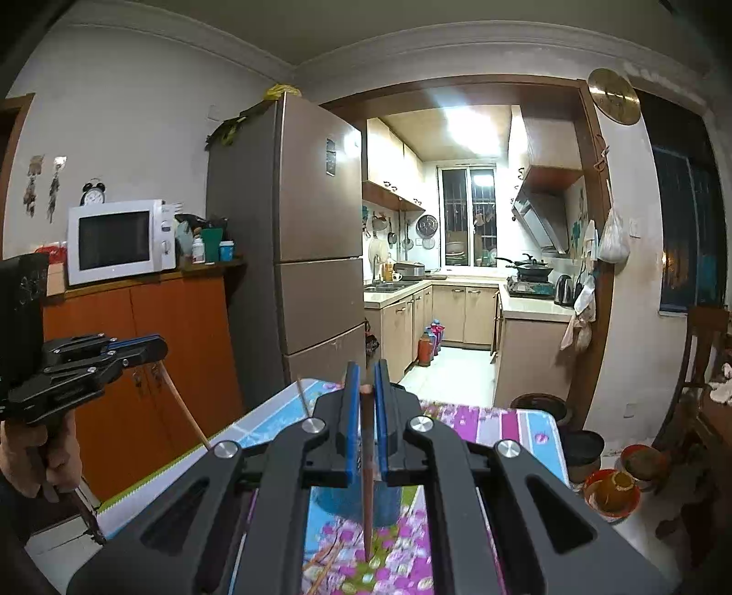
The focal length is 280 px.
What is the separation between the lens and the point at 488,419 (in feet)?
2.013

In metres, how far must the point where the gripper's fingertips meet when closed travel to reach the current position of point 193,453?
0.598

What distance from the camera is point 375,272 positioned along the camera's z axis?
9.705 ft

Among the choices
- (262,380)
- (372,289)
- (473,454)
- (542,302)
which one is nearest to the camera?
(473,454)

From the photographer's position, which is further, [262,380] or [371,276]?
[371,276]

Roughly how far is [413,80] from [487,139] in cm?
158.7

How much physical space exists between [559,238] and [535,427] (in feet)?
5.925

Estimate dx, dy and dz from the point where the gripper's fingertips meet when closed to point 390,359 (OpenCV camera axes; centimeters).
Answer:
(17.7, 38.9, 196.8)

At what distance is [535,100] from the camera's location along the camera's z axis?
109.3cm

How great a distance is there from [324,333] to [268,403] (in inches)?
19.71

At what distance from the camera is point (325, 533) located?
32.3 cm

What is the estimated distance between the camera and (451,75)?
3.664 feet

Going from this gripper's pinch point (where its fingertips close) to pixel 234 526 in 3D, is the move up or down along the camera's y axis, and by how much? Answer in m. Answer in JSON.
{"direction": "down", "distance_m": 0.019}

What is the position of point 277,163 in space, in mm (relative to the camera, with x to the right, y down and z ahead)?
(-329, -509, 900)

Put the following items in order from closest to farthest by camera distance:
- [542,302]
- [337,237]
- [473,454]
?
[473,454], [337,237], [542,302]

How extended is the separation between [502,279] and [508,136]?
1595 millimetres

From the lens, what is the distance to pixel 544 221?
70.48 inches

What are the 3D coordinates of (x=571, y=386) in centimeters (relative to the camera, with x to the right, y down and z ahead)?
(128.6, 52.4, 136.8)

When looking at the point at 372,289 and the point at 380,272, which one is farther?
the point at 380,272

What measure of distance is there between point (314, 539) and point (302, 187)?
107.7 centimetres

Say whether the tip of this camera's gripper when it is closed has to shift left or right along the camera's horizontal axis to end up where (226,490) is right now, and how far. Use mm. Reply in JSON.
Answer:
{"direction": "left", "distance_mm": 36}

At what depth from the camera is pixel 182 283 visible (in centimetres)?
84.2

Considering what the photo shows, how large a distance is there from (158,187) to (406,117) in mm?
2042

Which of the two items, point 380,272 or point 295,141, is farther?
point 380,272

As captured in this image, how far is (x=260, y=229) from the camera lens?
996 mm

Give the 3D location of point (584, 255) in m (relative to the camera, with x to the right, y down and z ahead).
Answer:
(1.172, -0.254, 1.163)

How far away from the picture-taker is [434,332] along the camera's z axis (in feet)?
9.516
